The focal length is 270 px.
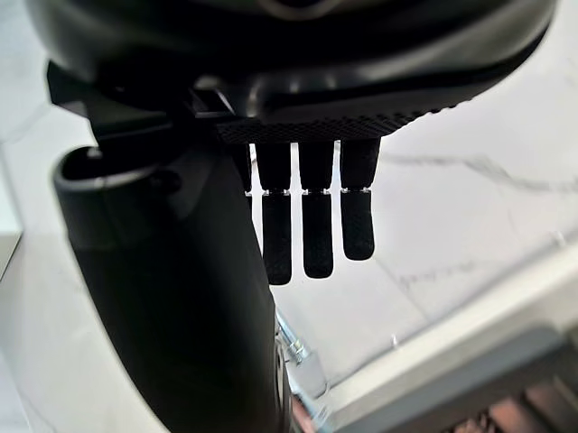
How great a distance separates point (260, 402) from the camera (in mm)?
70

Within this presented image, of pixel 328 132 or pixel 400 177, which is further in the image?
pixel 400 177

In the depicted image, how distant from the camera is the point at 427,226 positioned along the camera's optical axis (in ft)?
1.01

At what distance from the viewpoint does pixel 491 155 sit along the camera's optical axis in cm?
28.5

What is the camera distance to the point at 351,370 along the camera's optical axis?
0.34 metres

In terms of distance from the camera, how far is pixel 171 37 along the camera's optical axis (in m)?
0.04

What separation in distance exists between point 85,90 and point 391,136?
1.076 feet

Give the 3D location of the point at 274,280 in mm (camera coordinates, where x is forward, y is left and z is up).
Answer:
(130, 10, -29)

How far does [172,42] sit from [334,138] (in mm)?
50

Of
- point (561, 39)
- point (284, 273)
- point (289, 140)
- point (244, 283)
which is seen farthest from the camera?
point (561, 39)

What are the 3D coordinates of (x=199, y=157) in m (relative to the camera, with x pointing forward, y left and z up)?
(0.051, 0.018, 0.012)

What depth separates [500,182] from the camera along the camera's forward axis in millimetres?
280

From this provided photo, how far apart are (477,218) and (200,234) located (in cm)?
31.6

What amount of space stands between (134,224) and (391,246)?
1.027ft

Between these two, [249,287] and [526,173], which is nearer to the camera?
[249,287]

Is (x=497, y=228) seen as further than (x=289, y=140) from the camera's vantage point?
Yes

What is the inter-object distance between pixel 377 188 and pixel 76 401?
773mm

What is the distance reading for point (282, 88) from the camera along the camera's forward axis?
0.170ft

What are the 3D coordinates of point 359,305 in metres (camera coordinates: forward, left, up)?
(0.336, -0.080, -0.106)

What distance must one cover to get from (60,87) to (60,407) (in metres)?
0.89

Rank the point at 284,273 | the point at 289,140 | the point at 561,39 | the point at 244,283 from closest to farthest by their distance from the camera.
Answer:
the point at 244,283 < the point at 289,140 < the point at 284,273 < the point at 561,39

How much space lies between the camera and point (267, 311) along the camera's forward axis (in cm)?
7.3

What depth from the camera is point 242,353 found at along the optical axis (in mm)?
62
